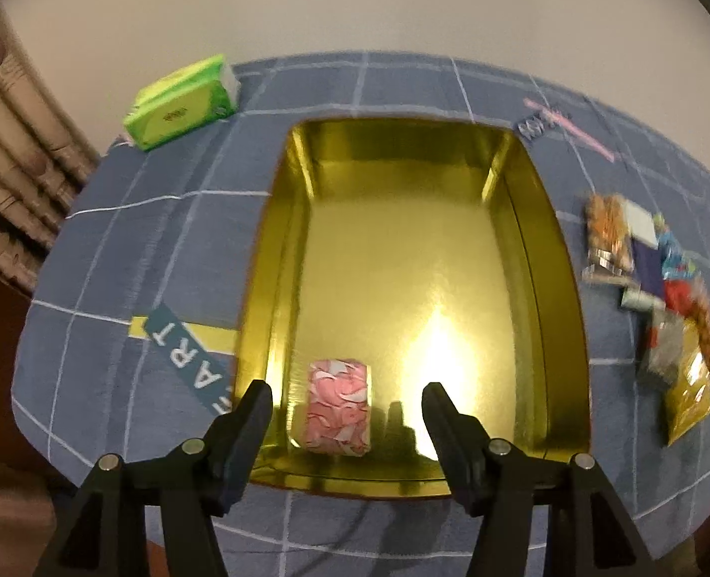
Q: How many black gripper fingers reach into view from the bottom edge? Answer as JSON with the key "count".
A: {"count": 2}
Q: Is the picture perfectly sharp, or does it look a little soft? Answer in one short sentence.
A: The picture looks a little soft and blurry.
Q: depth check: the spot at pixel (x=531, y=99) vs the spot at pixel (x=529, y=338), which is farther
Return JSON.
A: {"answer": "spot at pixel (x=531, y=99)"}
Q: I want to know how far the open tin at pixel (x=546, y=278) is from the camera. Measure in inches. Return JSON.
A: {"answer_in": 6.7}
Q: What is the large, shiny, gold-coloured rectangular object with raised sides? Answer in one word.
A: Tray
